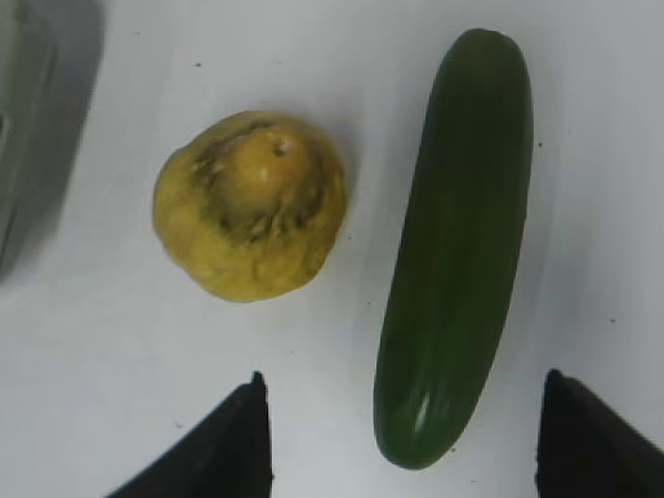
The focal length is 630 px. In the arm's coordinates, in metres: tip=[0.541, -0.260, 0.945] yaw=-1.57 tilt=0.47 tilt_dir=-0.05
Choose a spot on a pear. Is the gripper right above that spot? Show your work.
Pear: pixel (250, 204)
Going straight down, the gripper lands at: (391, 366)
Gap right in the image ~ -0.046 m
Gap up in the image ~ 0.056 m
Image right, in the arm's axes = (cos(yaw), sin(yaw)) = (cos(-1.57), sin(-1.57)) = (0.001, -1.000)
Image up, in the arm's axes = (-sin(yaw), cos(yaw)) = (1.000, 0.001)
Move = gap right * image right + gap up * image up = -0.046 * (0.001, -1.000) + 0.056 * (1.000, 0.001) = (0.056, 0.046) m
New position = tip + move = (0.541, -0.260) + (0.056, 0.046) = (0.597, -0.214) m
Length of the move = sqrt(0.056**2 + 0.046**2) = 0.072 m
Lined up (within 0.02 m)? 0.072 >= 0.02, so no
